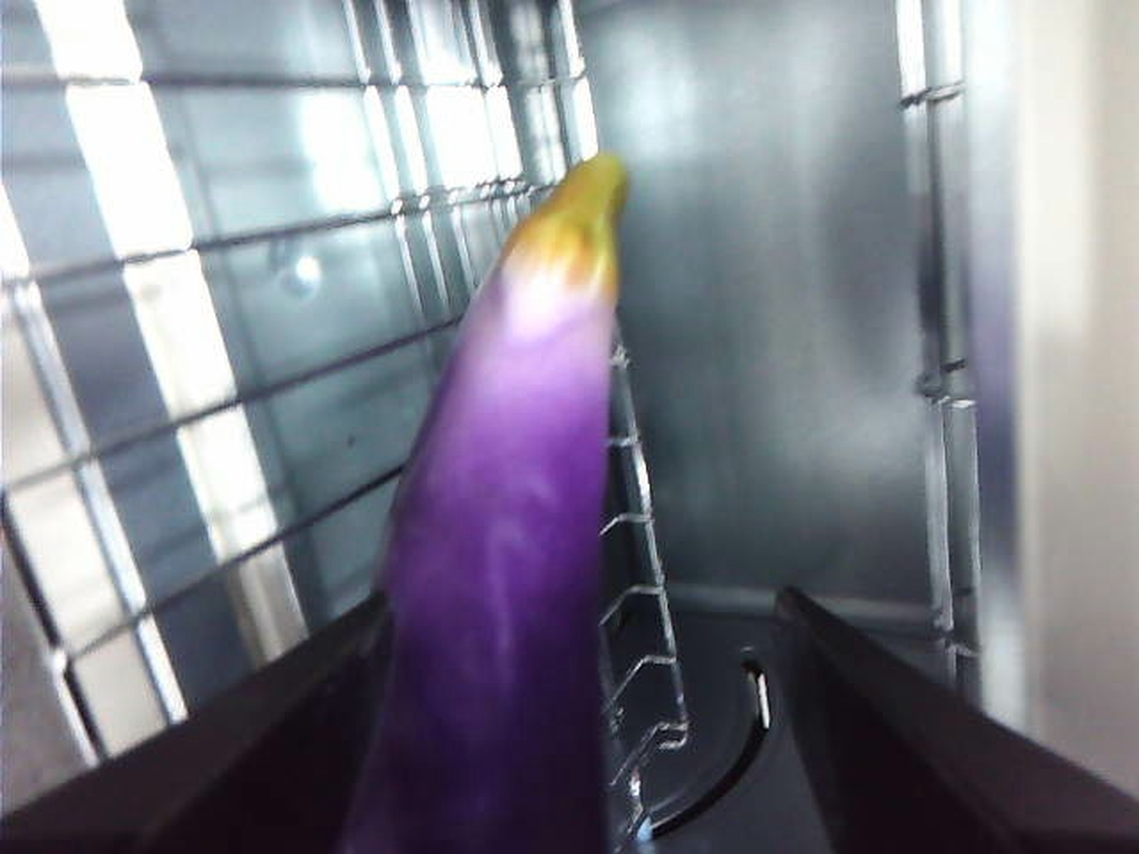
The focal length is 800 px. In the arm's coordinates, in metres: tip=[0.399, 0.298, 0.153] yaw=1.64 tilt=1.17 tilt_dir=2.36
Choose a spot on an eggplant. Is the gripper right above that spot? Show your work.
Eggplant: at (499, 499)
Going straight down, the gripper lands at: (569, 617)
Error right in the image ~ -0.010 m
Error up in the image ~ 0.018 m
Image right, in the arm's axes = (cos(yaw), sin(yaw)) = (cos(1.64), sin(1.64)) = (-0.069, 0.998)
Image up, in the arm's axes = (-sin(yaw), cos(yaw)) = (-0.998, -0.069)
Move = error right * image right + error up * image up = -0.010 * (-0.069, 0.998) + 0.018 * (-0.998, -0.069) = (-0.017, -0.011) m
Target = tip + move = (0.399, 0.298) + (-0.017, -0.011) = (0.382, 0.287) m
Length of the move = sqrt((-0.017)**2 + (-0.011)**2) = 0.02025 m
Lined up (within 0.02 m)? 0.02025 >= 0.02, so no
